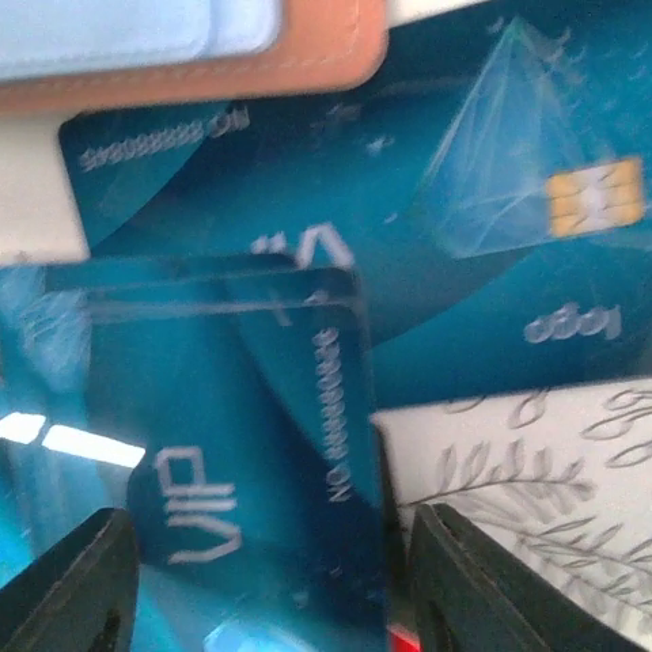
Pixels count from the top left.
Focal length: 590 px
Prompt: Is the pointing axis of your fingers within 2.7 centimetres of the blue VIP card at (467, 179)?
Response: no

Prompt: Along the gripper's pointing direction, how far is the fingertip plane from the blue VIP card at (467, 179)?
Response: about 1.0 centimetres

